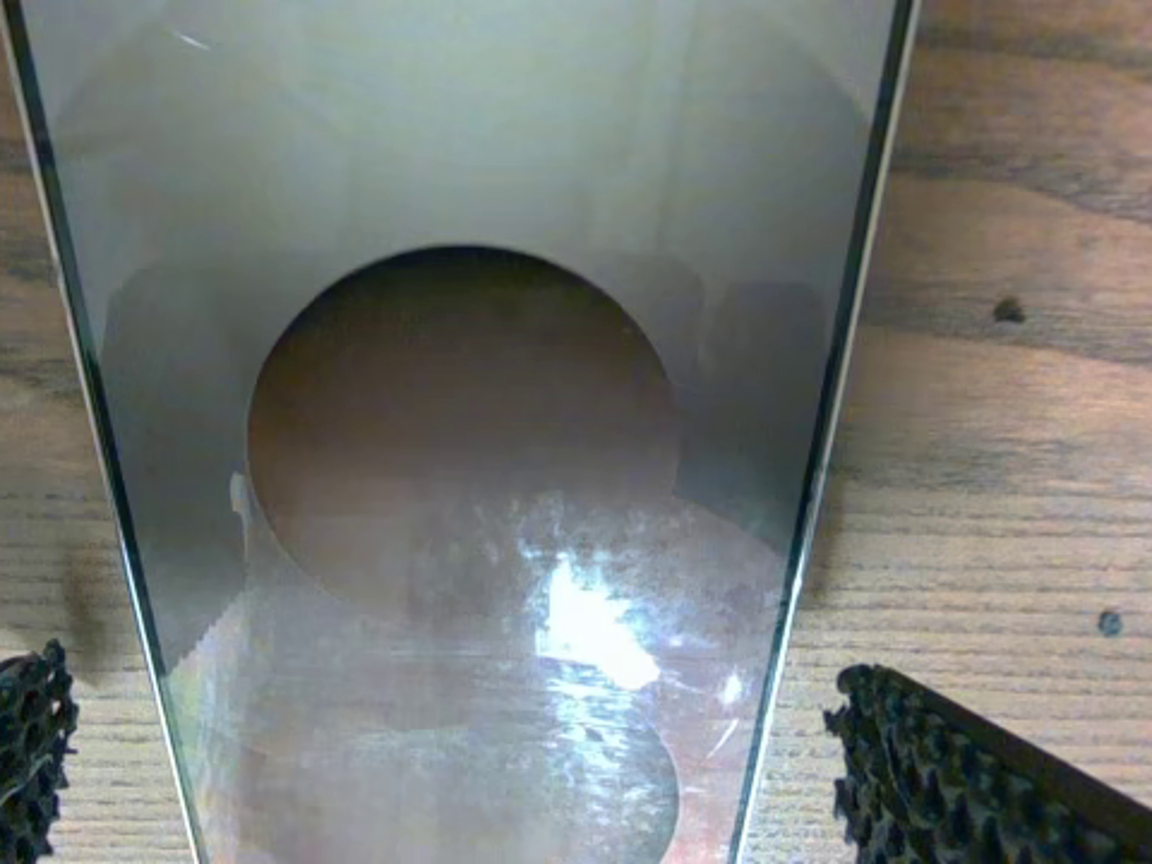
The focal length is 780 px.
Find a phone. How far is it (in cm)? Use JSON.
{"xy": [459, 231], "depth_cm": 8.2}
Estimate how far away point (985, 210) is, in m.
0.085
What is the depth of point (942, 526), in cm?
10.2
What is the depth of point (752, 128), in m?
0.079
